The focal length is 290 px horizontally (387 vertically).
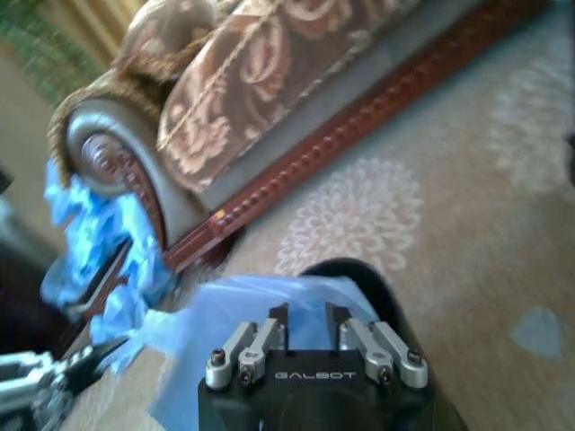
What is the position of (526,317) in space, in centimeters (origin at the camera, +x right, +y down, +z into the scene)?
(36.3, 11.1, 44.6)

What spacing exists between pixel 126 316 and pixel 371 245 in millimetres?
999

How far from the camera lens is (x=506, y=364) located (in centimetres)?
43.2

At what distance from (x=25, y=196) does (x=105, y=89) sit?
1.557 meters

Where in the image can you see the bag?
[260,314]

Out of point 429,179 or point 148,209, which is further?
point 148,209

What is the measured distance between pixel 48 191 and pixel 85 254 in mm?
307

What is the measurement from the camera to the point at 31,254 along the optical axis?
185.5 cm

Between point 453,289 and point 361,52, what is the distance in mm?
437

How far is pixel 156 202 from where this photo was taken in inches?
38.61

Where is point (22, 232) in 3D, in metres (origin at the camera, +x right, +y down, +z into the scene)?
(-1.692, 0.051, 1.832)

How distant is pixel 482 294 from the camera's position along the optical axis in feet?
1.643

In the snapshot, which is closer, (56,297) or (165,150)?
(165,150)

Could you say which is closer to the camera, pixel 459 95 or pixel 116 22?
pixel 459 95

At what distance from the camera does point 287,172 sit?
2.969 ft

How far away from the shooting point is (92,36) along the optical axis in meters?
2.228

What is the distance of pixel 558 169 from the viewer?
528 millimetres

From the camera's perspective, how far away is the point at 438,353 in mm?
498
